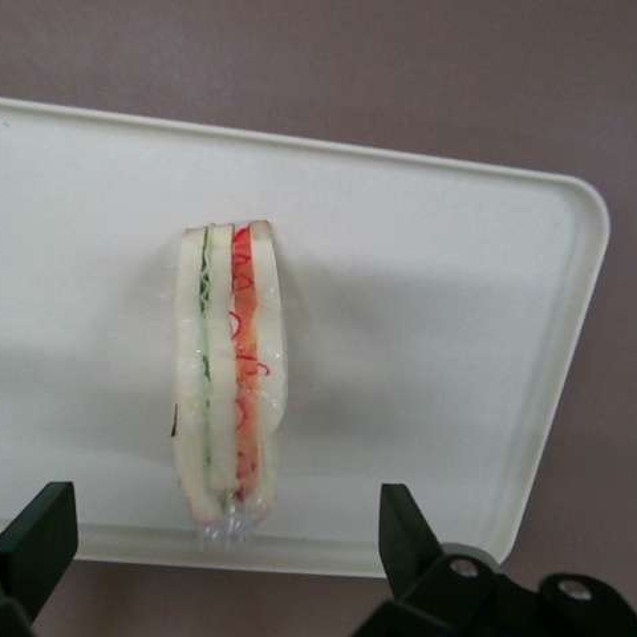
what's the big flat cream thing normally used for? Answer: carrying or serving food
In gripper-forward terms, how far away is the cream tray at x=15, y=266 from the tips? Answer: 12.8 cm
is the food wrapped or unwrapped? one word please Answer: wrapped
how should the end effector move to reach the sandwich at x=230, y=372, relative to itself Answer: left 0.6 cm, then up 1.9 cm, then forward 7.5 cm
What vertical jog, in the gripper frame, puts the fingertips in line with the cream tray at x=15, y=266? Answer: up 6.4 cm
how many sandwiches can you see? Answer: there's one sandwich.
To get my fingers lined up with the cream tray at x=15, y=266, which way and how far do I move sideways? Answer: left 12.6 cm
